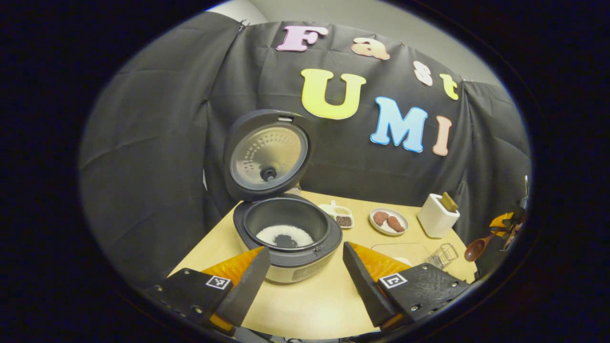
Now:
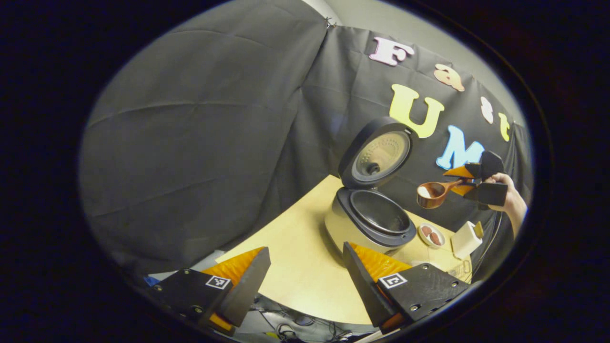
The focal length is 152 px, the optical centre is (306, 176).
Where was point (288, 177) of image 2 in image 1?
[221, 194]
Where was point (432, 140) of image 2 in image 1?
[360, 117]
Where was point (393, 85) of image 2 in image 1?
[303, 71]
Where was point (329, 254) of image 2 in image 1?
hidden
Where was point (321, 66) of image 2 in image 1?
[226, 73]
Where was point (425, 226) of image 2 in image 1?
[378, 213]
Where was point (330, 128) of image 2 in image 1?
hidden
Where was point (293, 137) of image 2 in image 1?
[212, 153]
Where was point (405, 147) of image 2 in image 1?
[300, 138]
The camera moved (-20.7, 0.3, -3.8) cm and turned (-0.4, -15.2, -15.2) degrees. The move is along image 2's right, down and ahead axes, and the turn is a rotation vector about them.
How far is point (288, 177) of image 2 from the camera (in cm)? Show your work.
In image 1: (221, 194)
Lens distortion: too large to triangulate
Estimated depth ≈ 108.9 cm
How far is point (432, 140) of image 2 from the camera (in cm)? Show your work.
In image 1: (360, 117)
Lens distortion: too large to triangulate
Estimated depth ≈ 66.3 cm
